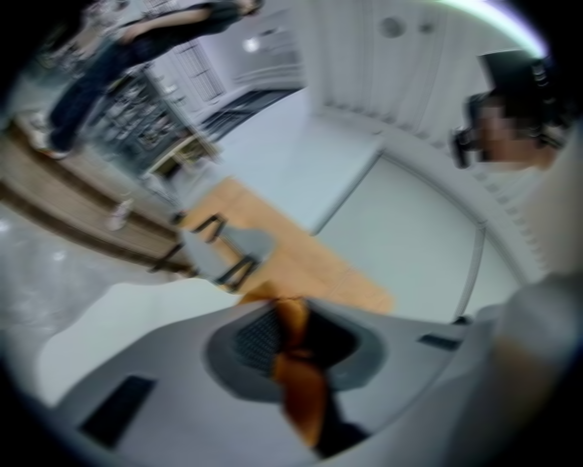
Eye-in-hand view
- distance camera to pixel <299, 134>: 64.5in.
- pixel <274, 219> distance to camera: 44.9in.
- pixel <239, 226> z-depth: 46.2in.
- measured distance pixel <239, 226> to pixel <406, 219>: 63.5in.
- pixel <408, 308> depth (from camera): 33.6in.
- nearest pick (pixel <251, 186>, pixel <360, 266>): Pixel <360, 266>.
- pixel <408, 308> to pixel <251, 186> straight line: 74.9in.
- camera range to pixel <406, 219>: 44.4in.
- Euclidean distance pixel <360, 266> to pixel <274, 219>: 33.1in.
